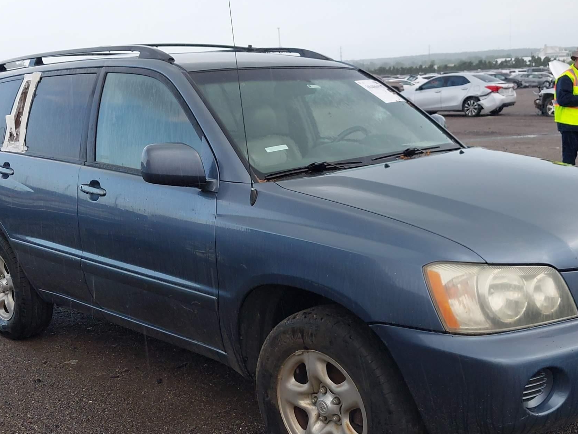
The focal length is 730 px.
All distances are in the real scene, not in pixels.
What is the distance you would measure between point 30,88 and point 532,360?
360cm

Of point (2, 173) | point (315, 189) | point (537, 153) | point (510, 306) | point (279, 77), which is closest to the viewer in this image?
point (510, 306)

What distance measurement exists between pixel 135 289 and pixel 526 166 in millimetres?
2045

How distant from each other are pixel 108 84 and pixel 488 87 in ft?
76.4

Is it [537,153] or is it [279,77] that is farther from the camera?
[537,153]

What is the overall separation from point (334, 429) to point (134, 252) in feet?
4.60

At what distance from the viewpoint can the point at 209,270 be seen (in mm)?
3263

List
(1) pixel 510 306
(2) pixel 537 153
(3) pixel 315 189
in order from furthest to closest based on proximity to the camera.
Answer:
(2) pixel 537 153, (3) pixel 315 189, (1) pixel 510 306

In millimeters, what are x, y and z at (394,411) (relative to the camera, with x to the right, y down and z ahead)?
(382, 705, 2595)

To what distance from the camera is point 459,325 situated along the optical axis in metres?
2.47

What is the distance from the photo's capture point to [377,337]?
8.80 feet

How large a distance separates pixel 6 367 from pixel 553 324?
3491 millimetres

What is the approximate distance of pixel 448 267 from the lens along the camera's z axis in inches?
99.0

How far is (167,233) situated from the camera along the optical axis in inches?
136

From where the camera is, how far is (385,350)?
2656 mm

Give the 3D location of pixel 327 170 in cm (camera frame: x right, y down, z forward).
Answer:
(18, -21, 337)

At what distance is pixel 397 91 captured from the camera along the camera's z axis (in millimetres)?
4602

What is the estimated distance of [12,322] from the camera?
16.2 feet

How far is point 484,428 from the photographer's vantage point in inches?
97.4

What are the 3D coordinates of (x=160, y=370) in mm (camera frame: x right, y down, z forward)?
(-777, 934, 4404)

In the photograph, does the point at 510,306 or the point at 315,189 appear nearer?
the point at 510,306

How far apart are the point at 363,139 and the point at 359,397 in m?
1.52

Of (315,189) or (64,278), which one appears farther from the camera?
(64,278)
